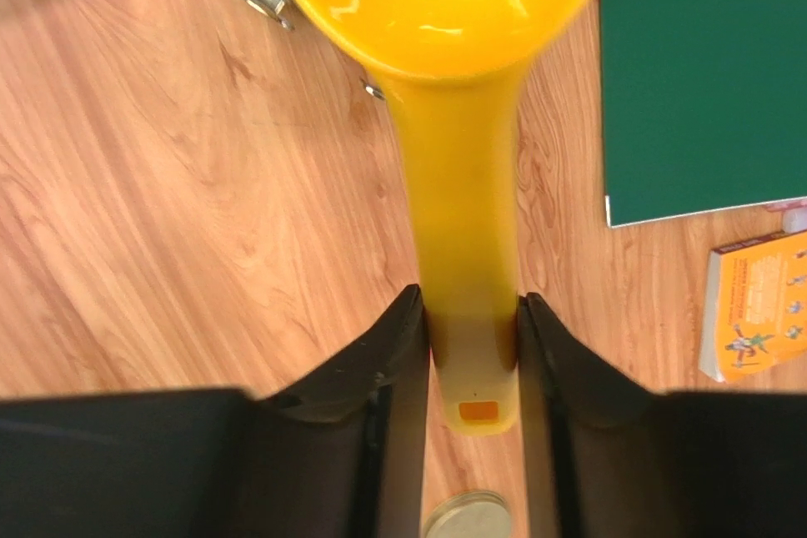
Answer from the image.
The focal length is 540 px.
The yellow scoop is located 8.5 centimetres from the end effector's fingertips.
